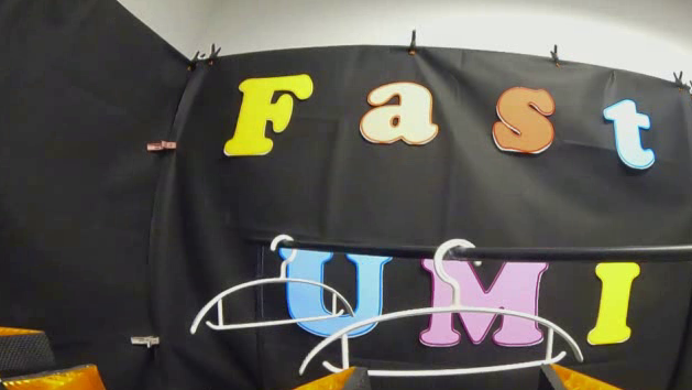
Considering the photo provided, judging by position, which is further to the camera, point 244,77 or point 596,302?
point 244,77

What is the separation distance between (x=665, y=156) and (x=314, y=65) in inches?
48.68

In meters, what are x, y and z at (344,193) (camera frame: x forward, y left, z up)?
(0.991, 0.004, 0.005)

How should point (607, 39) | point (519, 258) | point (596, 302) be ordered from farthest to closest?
1. point (607, 39)
2. point (596, 302)
3. point (519, 258)

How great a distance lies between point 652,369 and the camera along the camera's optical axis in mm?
664

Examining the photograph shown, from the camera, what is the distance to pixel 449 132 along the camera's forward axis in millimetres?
976

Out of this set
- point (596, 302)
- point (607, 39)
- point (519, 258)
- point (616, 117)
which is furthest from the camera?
point (607, 39)

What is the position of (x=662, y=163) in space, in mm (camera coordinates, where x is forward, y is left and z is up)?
(807, -1014, 138)

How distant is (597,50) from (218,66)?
1416mm

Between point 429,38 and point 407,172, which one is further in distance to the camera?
point 429,38

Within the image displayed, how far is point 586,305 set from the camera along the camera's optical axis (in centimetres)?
77.1

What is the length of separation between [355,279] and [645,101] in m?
1.194

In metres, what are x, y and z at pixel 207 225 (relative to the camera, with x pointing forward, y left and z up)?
(1.010, 0.426, -0.094)

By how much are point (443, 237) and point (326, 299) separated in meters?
0.379

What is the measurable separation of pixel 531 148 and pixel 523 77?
291 millimetres

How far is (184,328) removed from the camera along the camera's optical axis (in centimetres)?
96.6

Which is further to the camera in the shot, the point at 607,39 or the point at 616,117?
the point at 607,39

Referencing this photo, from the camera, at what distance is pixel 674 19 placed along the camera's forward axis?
0.995m

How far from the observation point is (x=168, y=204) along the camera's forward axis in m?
1.008

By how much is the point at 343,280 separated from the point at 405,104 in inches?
23.84

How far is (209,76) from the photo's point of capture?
1082 mm

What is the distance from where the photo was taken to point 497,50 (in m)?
1.093

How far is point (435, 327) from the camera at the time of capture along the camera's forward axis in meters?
0.861
